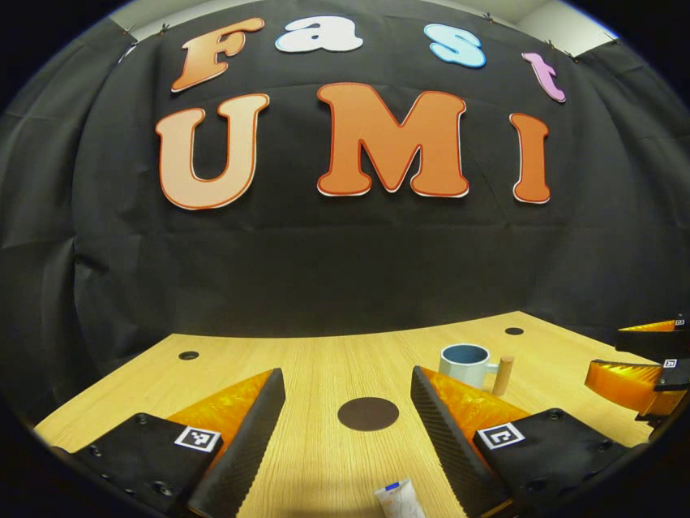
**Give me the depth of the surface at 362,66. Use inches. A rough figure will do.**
Estimated at 21 inches.

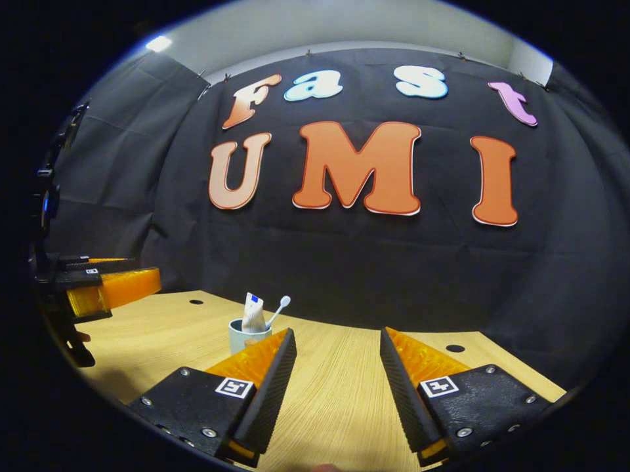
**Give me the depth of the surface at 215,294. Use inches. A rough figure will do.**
Estimated at 30 inches.

